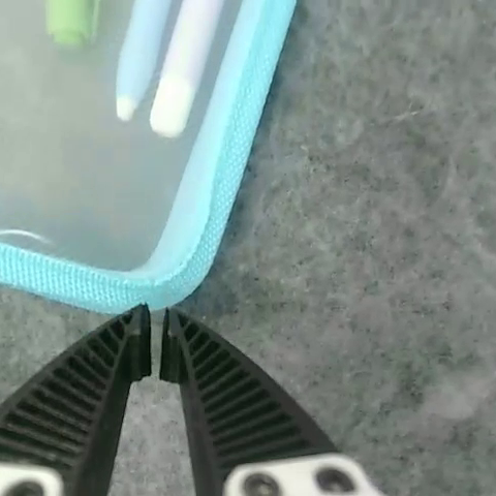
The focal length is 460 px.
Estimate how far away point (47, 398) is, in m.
0.095
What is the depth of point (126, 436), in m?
0.153
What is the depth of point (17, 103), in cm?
14.6
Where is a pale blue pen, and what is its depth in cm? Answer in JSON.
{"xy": [142, 45], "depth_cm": 14.9}
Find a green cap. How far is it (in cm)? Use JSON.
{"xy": [70, 18], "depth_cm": 14.6}
